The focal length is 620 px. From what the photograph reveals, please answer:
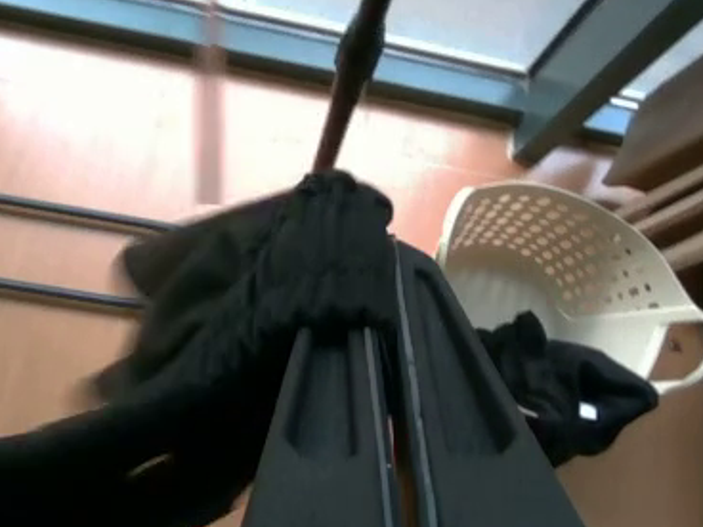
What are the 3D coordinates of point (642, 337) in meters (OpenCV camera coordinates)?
(0.507, 0.129, 1.088)

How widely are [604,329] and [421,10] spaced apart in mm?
751

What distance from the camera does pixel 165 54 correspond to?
1332mm

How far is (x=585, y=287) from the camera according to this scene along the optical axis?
1230mm

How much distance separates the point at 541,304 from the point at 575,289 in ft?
0.291

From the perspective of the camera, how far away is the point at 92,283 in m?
1.172

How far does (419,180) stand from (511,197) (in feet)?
1.088

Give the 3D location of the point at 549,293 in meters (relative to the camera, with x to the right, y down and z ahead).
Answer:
(0.414, 0.063, 1.311)

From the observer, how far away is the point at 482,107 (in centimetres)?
143.1

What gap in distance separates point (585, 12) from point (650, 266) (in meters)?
0.508

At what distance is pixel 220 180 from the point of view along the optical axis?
4.182 ft

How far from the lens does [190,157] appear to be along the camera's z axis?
4.202 ft

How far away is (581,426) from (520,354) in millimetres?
269

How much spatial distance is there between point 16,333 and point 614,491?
1256mm

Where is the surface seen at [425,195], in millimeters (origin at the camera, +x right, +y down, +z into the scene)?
(161, -148, 1377)

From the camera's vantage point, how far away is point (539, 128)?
4.358ft

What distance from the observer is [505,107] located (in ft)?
4.686

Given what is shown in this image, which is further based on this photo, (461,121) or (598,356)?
(461,121)

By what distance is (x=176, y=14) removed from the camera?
132.0 cm
